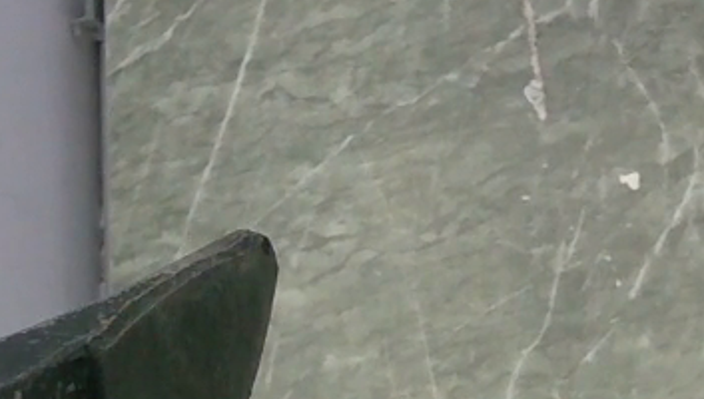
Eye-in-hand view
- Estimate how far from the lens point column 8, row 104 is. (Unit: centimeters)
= 55.0
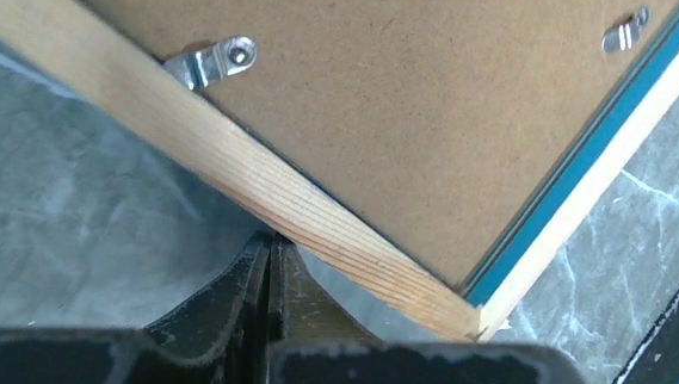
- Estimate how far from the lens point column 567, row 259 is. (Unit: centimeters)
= 22.7
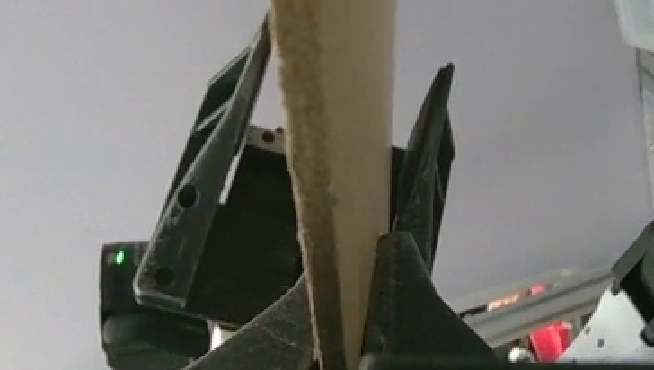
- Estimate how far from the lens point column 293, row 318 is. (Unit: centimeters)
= 9.6
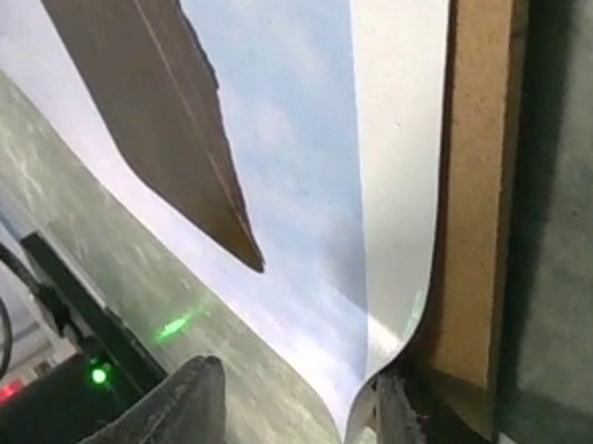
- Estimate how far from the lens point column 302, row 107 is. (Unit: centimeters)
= 12.1
